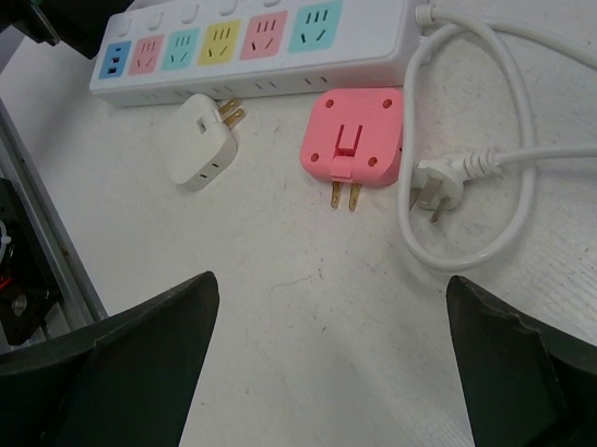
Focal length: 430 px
If this photo were flipped vertically, which side of the pink plug @ <354, 136> would the white plug @ <200, 143> appear on, right or left? left
Which side of the frame, right or left, holds the white plug @ <200, 143>? left
